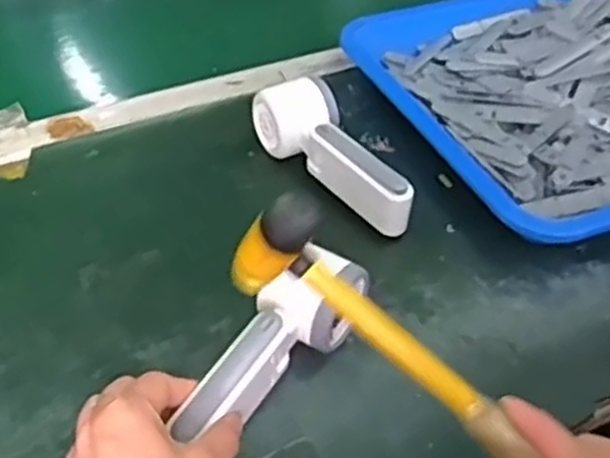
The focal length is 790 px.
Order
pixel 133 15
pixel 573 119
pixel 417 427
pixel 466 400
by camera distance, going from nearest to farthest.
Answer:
pixel 466 400
pixel 417 427
pixel 573 119
pixel 133 15

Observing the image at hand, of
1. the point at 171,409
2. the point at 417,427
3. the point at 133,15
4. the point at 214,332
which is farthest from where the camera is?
the point at 133,15

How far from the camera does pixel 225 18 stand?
176.7cm

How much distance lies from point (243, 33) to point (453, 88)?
1.166m

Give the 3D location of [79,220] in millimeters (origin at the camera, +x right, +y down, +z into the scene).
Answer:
(-172, -7, 594)

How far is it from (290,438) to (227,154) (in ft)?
0.901

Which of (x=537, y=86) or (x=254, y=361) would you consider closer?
(x=254, y=361)

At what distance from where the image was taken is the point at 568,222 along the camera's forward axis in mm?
567

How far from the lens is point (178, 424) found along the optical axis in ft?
1.374

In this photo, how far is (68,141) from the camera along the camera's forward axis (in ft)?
2.124

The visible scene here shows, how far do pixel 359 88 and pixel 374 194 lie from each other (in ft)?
0.636

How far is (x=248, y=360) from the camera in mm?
450

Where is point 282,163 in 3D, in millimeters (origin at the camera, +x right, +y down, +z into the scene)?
(-19, -54, 644)

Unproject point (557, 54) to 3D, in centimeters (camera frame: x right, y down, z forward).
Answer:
(23.1, -16.0, 72.7)

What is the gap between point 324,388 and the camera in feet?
1.600

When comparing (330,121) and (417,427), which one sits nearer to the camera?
(417,427)

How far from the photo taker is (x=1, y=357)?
0.489 metres

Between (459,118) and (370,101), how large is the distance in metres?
0.094

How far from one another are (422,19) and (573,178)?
0.812ft

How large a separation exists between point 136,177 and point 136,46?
1227 millimetres

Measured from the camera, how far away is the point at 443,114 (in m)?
0.669

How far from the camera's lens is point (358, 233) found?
584 mm

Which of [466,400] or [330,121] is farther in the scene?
[330,121]
